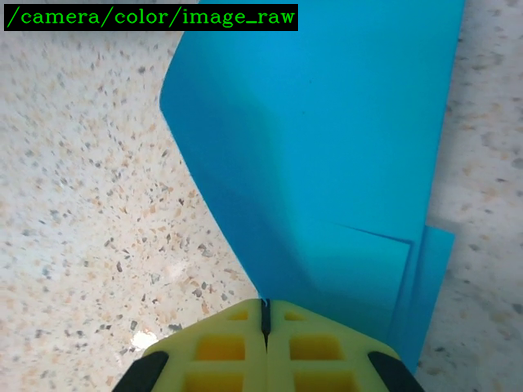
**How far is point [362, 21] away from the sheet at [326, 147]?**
about 4.7 centimetres

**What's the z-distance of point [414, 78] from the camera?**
about 10.1 centimetres

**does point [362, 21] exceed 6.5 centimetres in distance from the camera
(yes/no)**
yes

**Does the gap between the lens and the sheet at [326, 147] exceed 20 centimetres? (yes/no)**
no

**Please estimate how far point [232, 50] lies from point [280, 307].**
about 10.1 centimetres

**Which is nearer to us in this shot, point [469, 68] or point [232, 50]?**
point [469, 68]

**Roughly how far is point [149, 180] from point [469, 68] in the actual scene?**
about 12.1 centimetres

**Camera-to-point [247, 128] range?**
about 12.0 centimetres

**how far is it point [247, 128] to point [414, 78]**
about 5.8 centimetres

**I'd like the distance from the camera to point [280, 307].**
about 8.3 centimetres

